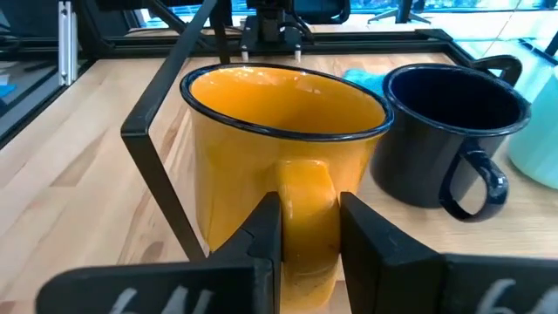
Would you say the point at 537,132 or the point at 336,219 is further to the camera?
the point at 537,132

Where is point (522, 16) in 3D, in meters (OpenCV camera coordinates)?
(2.718, -1.621, 3.196)

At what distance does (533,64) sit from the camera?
2390 millimetres

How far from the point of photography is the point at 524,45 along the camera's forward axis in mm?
2655

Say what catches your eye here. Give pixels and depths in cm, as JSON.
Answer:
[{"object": "black mug", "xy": [453, 131], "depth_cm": 18.2}]

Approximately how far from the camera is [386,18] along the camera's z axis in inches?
113.69

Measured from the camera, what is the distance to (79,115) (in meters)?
0.427

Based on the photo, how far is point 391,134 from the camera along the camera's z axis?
0.222 m

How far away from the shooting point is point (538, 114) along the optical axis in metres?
0.242

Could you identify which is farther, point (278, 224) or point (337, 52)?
point (337, 52)

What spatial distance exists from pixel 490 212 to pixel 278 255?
173 millimetres

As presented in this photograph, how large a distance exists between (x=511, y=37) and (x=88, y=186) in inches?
146.11

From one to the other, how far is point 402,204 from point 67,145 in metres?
0.419

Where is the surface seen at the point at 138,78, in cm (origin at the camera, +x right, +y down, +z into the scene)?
(-26.9, -14.5, 51.5)

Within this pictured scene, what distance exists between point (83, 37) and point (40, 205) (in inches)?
15.76

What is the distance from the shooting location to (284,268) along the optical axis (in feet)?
0.301

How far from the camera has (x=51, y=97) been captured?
470 millimetres
